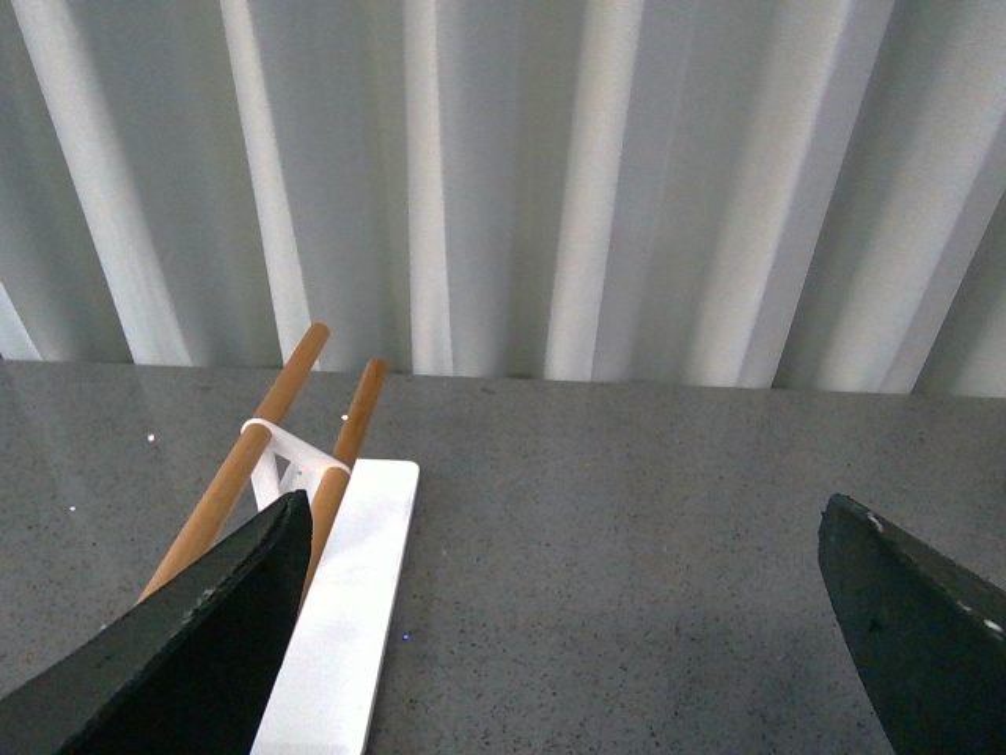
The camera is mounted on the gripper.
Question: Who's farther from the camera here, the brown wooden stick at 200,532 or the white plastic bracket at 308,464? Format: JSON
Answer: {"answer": "white plastic bracket"}

